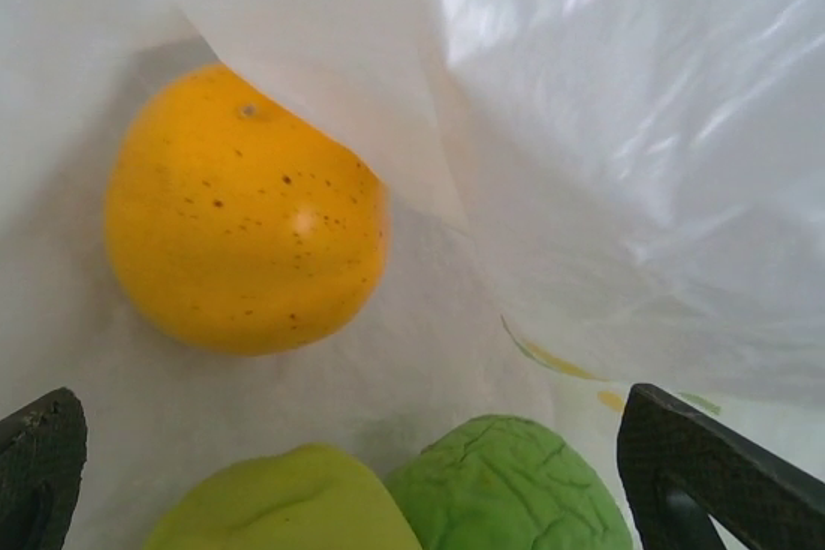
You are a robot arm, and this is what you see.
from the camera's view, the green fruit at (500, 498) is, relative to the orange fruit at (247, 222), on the right.
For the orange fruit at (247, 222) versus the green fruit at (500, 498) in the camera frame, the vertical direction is up.
